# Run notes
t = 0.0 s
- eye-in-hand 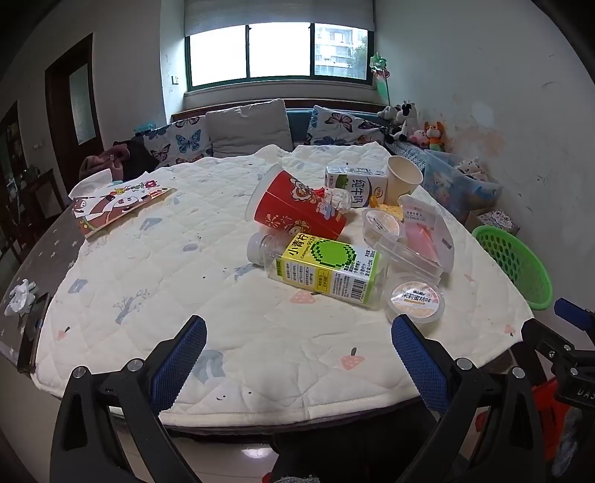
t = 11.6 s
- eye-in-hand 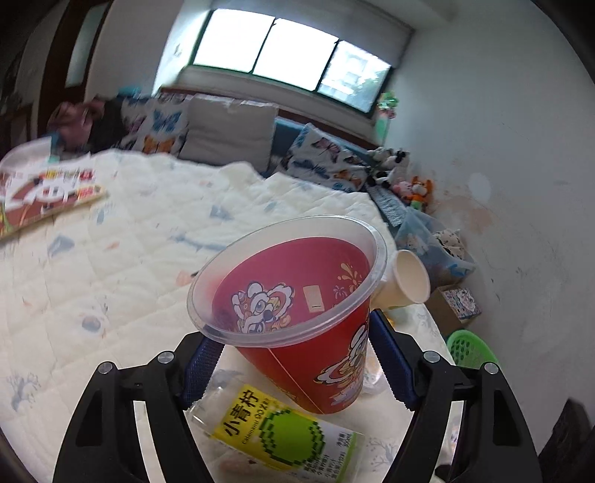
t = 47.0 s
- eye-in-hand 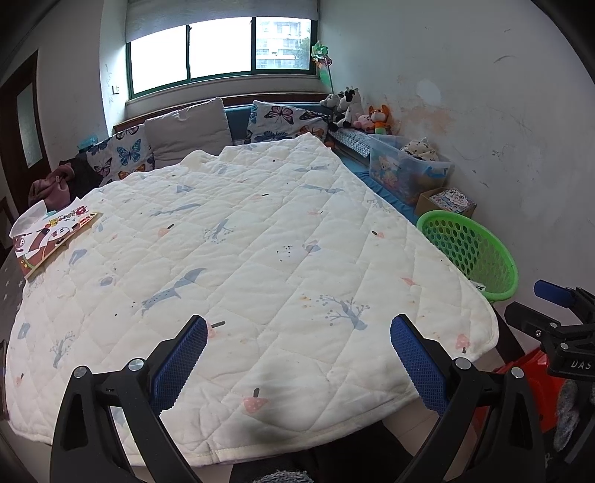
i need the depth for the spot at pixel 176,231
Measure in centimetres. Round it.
Somewhere near 33 cm.

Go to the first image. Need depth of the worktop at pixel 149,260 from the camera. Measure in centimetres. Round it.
That's 30 cm.

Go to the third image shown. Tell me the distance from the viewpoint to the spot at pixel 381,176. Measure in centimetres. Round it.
About 113 cm.

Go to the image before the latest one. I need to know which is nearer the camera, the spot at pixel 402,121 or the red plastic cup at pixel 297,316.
That's the red plastic cup at pixel 297,316.

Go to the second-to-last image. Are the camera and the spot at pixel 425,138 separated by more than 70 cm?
Yes.

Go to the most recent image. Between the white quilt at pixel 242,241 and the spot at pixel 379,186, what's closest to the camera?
That would be the white quilt at pixel 242,241.

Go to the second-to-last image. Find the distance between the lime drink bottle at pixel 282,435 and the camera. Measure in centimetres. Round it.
Roughly 12 cm.

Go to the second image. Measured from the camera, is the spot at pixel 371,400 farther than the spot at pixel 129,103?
No.

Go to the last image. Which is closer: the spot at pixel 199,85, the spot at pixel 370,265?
Looks like the spot at pixel 370,265.

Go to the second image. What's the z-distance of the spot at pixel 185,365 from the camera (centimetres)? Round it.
Roughly 7 cm.

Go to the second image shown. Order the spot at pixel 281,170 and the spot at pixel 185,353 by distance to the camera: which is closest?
The spot at pixel 185,353, I think.

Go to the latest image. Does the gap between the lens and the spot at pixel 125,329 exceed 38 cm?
No.

